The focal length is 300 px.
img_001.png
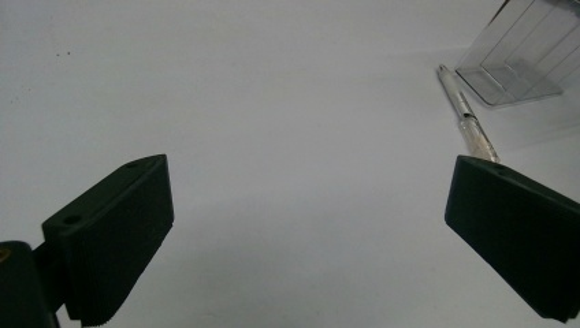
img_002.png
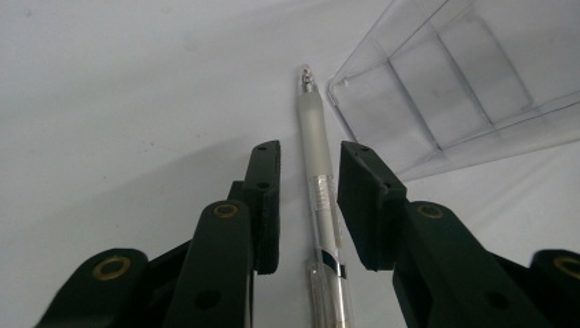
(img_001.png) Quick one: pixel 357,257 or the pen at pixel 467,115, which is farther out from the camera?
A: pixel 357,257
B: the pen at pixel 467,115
B
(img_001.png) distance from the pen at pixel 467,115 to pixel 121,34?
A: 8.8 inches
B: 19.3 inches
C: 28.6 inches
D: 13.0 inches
D
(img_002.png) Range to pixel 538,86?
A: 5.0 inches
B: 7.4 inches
B
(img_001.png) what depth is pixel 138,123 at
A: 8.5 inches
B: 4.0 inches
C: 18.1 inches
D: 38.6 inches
A
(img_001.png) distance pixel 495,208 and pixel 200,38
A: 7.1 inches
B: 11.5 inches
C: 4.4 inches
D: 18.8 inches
B
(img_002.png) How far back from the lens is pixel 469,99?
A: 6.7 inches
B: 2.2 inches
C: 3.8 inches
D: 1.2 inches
A
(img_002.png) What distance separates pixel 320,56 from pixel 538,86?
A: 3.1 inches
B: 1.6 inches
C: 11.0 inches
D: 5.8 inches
D
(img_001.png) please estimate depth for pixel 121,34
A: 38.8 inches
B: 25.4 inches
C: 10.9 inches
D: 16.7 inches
C
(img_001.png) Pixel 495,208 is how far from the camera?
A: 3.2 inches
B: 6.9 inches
A
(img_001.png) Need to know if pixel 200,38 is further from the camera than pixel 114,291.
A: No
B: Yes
B
